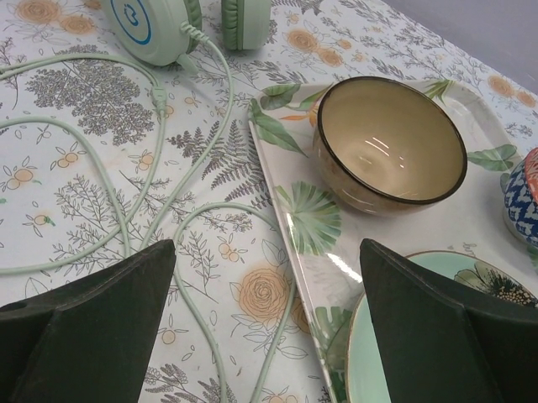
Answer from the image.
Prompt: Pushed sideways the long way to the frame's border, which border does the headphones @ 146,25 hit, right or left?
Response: right

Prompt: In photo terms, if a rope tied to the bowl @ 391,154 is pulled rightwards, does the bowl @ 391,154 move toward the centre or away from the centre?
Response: away from the centre

